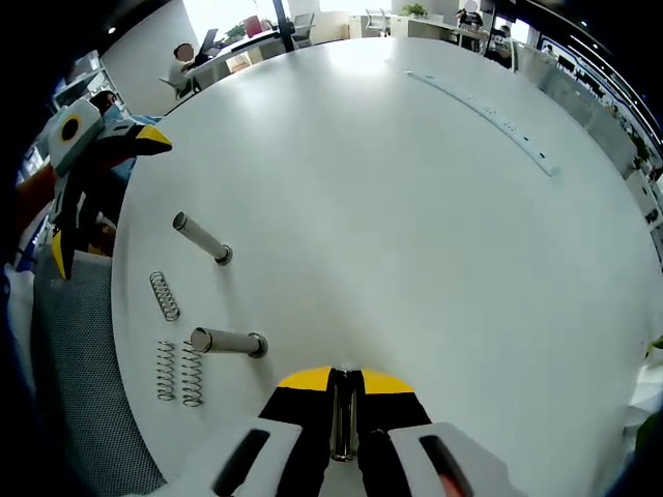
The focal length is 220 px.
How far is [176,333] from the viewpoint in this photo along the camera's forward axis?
0.461ft

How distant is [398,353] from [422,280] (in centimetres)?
5.1

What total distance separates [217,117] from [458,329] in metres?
0.438

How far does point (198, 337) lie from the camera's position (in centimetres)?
8.1

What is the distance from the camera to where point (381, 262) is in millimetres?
146

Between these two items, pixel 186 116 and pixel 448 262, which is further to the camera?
pixel 186 116

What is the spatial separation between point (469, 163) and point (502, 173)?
4.1 centimetres

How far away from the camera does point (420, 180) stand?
17.0 cm

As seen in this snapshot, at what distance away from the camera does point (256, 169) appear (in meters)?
0.195

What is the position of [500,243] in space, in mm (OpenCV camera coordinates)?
(128, -16, 142)

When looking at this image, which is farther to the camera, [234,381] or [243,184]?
[243,184]

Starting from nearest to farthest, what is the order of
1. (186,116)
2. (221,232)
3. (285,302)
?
(285,302) → (221,232) → (186,116)

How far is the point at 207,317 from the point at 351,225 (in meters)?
0.132

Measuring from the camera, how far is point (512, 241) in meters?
0.142

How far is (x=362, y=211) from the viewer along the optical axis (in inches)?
6.41

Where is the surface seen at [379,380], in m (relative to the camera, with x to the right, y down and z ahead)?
(0.018, 0.056, 0.094)

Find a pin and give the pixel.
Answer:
(341, 415)

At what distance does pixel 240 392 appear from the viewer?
0.399 feet
